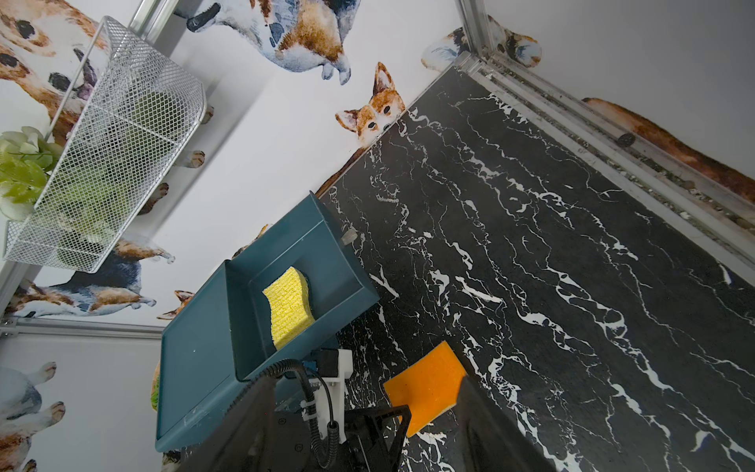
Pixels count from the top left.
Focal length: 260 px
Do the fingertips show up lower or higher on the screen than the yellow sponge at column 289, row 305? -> In the image, the fingertips appear lower than the yellow sponge at column 289, row 305.
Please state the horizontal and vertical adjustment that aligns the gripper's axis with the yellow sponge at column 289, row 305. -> Move the gripper 11.6 cm left and 16.7 cm down.
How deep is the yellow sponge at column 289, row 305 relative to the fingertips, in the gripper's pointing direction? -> 24.6 cm along the approach axis.
